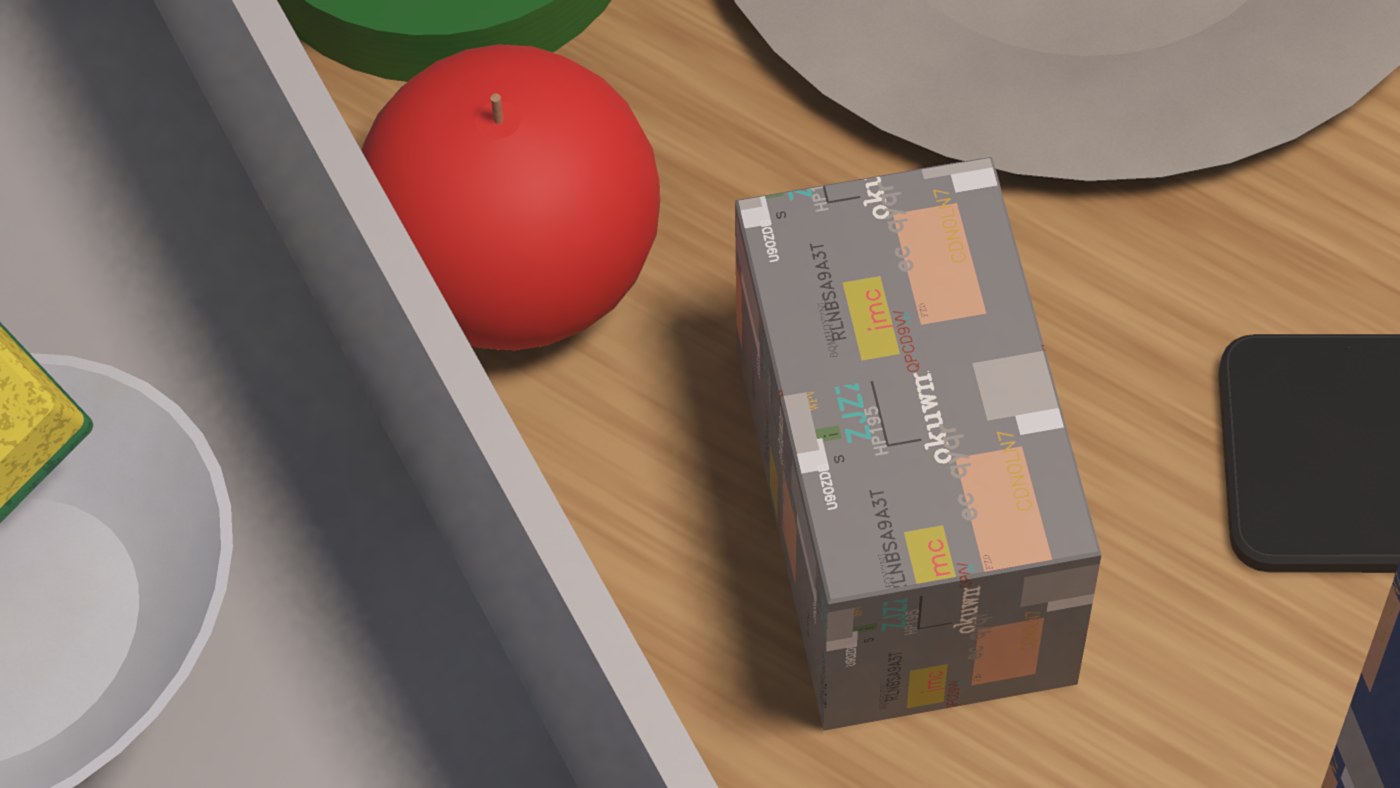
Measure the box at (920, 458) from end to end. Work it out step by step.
Actual size ≈ 13.6 cm
Endpoints: (857, 179), (975, 702)
Apparent size = √((975 - 857)² + (702 - 179)²) = 536 px
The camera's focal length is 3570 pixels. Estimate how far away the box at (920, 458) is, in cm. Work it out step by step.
Distance from the camera = focal length · actual size / apparent size = 3570 · 13.6 / 536 = 90.6 cm
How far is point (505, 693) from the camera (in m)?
0.913
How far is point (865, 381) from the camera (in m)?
0.873
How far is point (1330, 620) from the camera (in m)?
0.923
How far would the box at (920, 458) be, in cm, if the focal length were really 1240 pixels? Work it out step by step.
Distance from the camera = focal length · actual size / apparent size = 1240 · 13.6 / 536 = 31.5 cm
